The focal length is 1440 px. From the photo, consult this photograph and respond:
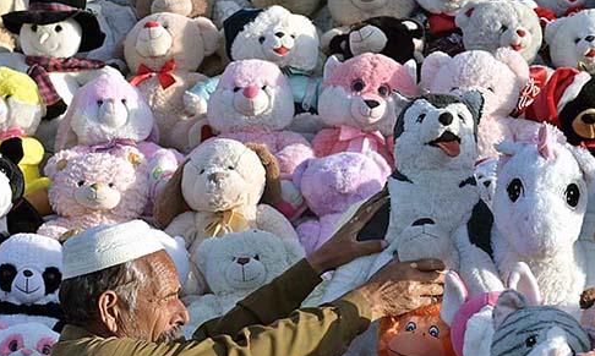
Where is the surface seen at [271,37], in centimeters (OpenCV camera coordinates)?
(-12, -63, 643)

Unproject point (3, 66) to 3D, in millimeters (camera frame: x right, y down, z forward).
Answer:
(-1339, -507, 6623)

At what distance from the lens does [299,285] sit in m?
3.89

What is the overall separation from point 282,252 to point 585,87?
143 cm

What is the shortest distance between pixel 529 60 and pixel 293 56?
1.05 metres

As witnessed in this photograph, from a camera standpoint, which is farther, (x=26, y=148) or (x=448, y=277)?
(x=26, y=148)

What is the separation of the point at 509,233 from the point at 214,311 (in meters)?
1.19

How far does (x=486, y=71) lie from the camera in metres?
5.76

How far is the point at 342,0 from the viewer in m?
6.81

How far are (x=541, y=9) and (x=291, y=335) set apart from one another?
12.0 feet

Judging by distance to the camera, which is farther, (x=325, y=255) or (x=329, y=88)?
(x=329, y=88)

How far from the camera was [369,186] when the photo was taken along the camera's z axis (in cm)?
549

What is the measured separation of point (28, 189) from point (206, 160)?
89 centimetres

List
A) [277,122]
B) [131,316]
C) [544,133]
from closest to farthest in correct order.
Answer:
[131,316], [544,133], [277,122]

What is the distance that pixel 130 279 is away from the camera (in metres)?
3.48

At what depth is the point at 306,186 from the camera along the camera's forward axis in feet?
18.3

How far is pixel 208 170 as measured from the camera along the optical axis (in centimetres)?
539

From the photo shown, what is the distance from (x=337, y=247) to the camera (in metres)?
4.06

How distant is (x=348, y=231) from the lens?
13.8 feet

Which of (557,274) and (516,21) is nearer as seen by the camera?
(557,274)

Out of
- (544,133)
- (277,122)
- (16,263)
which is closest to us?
(544,133)

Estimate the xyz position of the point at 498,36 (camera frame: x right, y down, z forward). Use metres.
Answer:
(0.88, -0.62, 6.28)

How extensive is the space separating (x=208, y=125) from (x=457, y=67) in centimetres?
117
